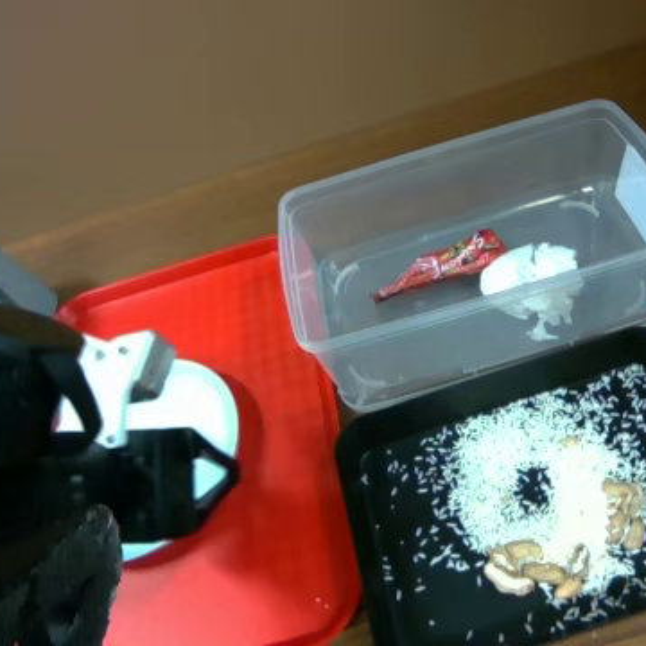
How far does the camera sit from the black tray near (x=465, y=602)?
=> Its depth is about 0.39 meters.
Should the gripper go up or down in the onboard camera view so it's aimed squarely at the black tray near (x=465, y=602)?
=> Down, in its own frame.
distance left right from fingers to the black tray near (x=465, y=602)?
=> It's 0.04 meters right.
